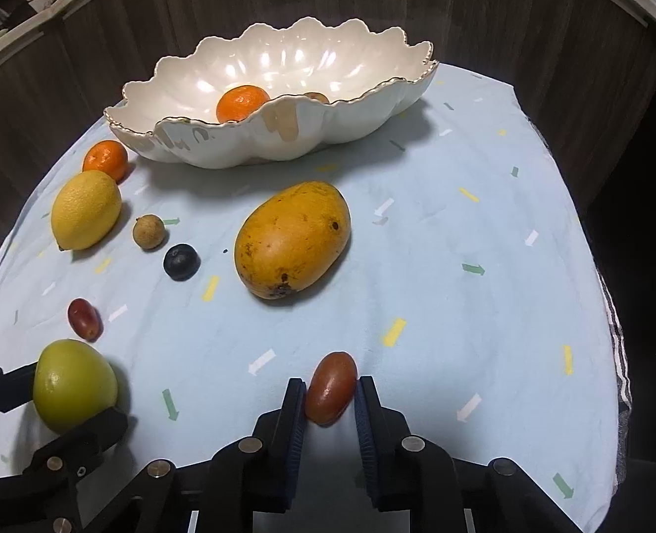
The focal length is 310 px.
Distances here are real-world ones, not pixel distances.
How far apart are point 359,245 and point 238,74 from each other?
28.6 centimetres

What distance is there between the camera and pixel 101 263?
172 mm

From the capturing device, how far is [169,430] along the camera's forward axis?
111 millimetres

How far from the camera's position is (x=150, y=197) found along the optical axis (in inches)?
8.15

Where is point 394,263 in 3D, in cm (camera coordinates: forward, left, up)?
(15.7, -3.5, 0.2)

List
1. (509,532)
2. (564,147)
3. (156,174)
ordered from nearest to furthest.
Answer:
(509,532) → (156,174) → (564,147)

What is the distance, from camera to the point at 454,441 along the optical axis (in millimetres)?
104

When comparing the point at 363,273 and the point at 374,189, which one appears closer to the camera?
the point at 363,273

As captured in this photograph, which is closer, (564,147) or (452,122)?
(452,122)

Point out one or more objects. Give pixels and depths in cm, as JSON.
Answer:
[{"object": "red-brown oblong fruit", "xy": [330, 386], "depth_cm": 10.9}]

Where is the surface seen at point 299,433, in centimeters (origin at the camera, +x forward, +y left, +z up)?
(9.0, 1.0, -5.5)

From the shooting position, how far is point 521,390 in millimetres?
112

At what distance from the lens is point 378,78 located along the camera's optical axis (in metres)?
0.26

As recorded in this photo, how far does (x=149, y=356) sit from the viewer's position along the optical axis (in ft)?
0.44

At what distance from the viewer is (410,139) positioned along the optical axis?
8.78 inches

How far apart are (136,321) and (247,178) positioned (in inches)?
4.79

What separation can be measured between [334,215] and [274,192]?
0.07 meters

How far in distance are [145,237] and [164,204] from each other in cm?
4.5
